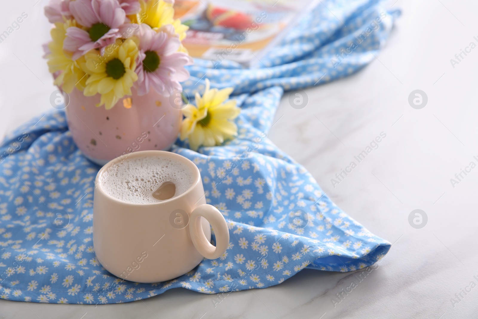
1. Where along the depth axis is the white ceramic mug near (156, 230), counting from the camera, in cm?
51.4 centimeters.
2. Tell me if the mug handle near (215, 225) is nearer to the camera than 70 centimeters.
Yes.
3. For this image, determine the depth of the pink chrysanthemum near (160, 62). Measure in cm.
61.1 centimeters.
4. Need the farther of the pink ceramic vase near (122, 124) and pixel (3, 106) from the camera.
Pixel (3, 106).
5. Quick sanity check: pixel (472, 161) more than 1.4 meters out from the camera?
No.
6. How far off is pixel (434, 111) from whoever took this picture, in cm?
76.3 centimeters.
